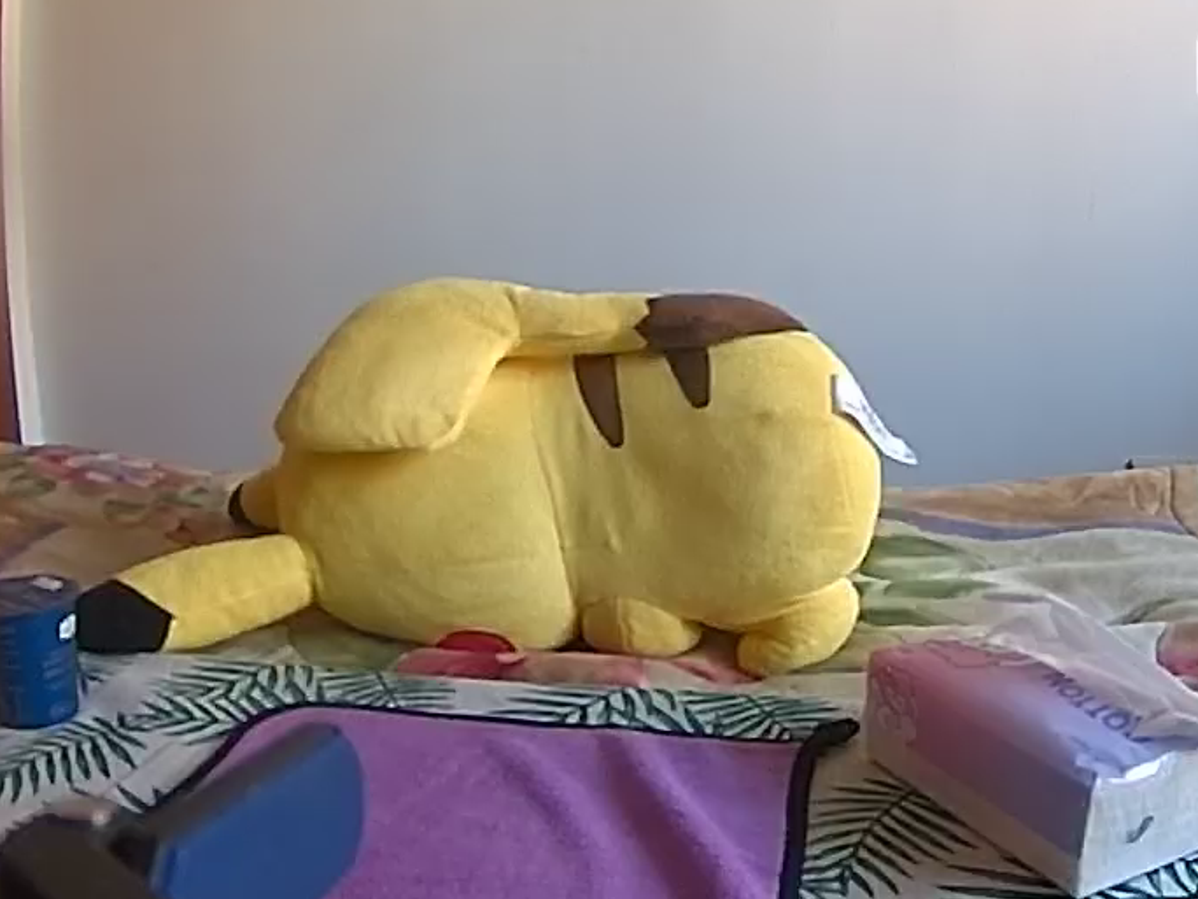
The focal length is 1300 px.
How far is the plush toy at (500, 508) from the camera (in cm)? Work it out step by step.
Physical size ~ 21.6 cm
Endpoints: (496, 638), (509, 284)
Size in the image = sqrt((509 - 496)**2 + (638 - 284)**2) = 354 px
Distance from the camera = focal length * physical size / size in the image = 1300 * 21.6 / 354 = 79.3 cm
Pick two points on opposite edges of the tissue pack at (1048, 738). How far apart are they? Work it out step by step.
Physical size ~ 7.8 cm
Endpoints: (1001, 849), (1076, 676)
Size in the image = sqrt((1076 - 1001)**2 + (849 - 676)**2) = 189 px
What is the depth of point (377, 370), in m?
0.737
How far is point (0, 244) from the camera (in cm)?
176.1
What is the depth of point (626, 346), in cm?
78.5
